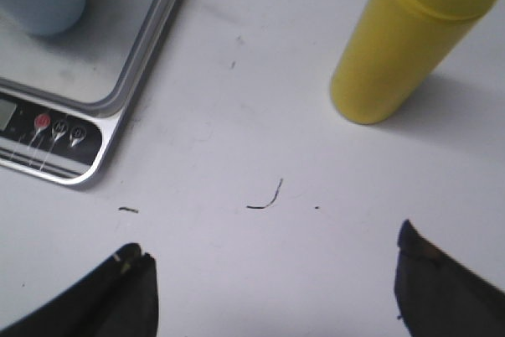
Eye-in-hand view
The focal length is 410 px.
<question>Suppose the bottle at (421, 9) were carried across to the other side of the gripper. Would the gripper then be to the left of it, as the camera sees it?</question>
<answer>no</answer>
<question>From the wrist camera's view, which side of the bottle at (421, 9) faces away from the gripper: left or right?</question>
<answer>right</answer>
